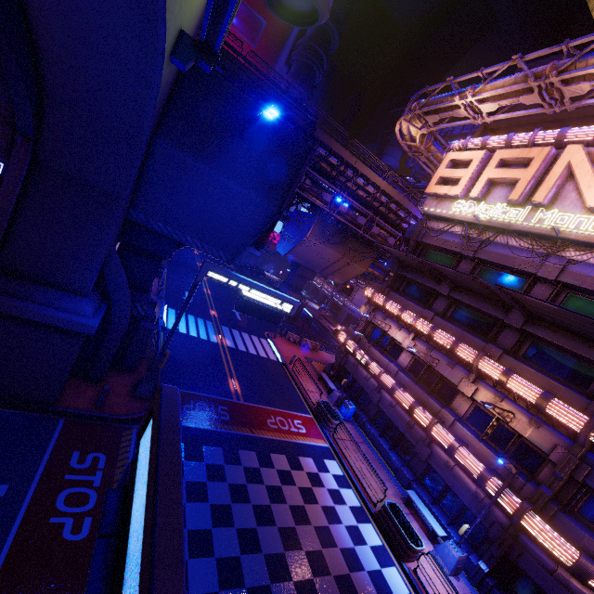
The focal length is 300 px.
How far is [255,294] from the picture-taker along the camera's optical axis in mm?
14570

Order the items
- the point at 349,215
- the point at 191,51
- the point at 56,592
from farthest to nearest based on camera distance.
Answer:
the point at 349,215 → the point at 56,592 → the point at 191,51

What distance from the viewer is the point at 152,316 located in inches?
643

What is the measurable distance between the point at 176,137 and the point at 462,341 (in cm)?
1837

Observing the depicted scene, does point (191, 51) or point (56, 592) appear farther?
point (56, 592)

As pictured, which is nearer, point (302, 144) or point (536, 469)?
point (302, 144)

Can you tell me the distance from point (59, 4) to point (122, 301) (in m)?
9.63

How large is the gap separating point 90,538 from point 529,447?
18506mm

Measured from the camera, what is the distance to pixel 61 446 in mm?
10398

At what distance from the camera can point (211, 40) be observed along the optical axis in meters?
6.01

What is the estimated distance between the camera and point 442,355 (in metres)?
19.3

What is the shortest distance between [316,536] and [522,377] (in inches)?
500

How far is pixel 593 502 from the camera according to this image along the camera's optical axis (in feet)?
41.1

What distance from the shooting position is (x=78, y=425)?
37.5 feet

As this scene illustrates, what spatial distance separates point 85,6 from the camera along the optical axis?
523 centimetres

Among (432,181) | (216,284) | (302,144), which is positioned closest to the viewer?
(302,144)

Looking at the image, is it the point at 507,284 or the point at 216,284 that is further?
the point at 216,284

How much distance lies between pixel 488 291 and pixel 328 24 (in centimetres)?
6027

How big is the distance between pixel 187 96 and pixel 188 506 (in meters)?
14.0

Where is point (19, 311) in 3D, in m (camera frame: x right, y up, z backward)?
(-8.99, -0.47, -9.63)

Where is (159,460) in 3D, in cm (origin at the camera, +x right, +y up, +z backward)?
(-147, -175, -318)

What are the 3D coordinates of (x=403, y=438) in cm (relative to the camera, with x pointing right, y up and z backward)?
(719, -958, -2009)

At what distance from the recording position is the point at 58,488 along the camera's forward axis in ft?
30.2
